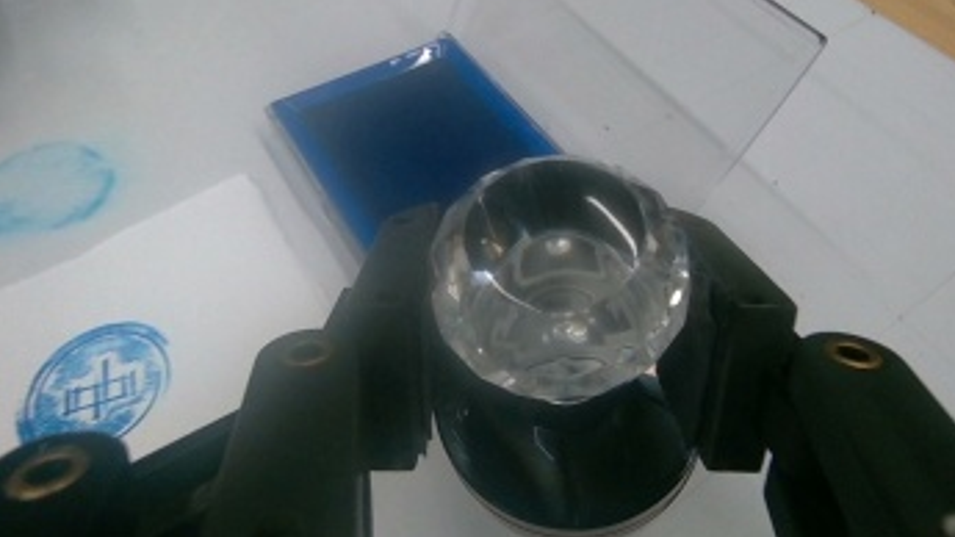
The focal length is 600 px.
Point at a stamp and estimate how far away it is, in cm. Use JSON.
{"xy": [101, 380], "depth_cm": 18.8}
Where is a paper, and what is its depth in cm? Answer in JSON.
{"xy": [114, 344], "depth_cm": 19.4}
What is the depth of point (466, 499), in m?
0.174
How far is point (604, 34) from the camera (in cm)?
29.7
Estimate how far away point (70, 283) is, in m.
0.206
